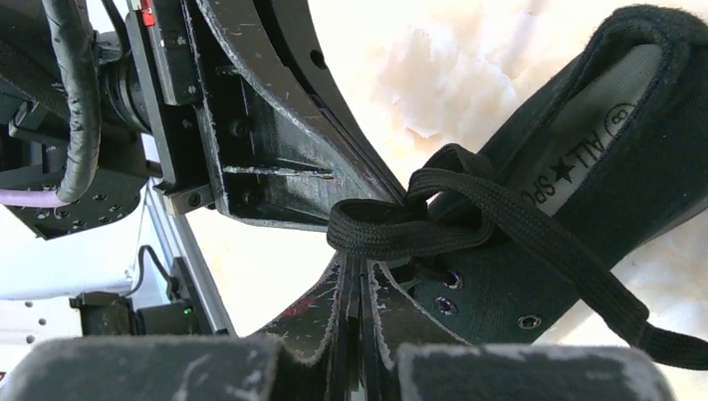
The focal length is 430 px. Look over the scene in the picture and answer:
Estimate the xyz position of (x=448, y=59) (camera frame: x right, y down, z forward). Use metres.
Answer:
(0.052, -0.077, 0.231)

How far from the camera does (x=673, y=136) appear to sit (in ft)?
0.346

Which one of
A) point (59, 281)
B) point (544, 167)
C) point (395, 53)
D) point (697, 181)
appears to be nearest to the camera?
point (697, 181)

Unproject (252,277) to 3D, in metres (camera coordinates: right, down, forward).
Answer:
(-0.101, 0.076, 0.435)

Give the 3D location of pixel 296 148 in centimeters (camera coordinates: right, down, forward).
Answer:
(-2.3, -2.0, 17.1)

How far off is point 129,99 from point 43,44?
3.9cm

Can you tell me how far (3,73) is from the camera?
18.5 centimetres

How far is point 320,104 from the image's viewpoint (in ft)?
0.555

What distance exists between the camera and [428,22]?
242 mm

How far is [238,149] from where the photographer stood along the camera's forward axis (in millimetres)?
182

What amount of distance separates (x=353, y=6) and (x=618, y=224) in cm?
24.0

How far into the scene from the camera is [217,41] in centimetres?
15.5

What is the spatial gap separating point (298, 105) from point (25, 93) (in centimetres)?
13.3

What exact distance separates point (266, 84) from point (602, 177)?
4.48 inches

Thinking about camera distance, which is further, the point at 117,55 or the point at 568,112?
the point at 117,55

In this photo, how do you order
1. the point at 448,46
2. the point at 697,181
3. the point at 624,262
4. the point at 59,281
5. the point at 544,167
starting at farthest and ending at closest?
the point at 59,281, the point at 448,46, the point at 624,262, the point at 544,167, the point at 697,181

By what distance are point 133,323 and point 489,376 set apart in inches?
22.05

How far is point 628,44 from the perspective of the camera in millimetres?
105

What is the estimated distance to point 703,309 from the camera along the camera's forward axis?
14.5 centimetres

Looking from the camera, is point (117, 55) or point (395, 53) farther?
point (395, 53)

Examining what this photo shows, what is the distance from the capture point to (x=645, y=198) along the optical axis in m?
0.114

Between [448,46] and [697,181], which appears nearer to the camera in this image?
[697,181]

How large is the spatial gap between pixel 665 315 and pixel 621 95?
0.092m
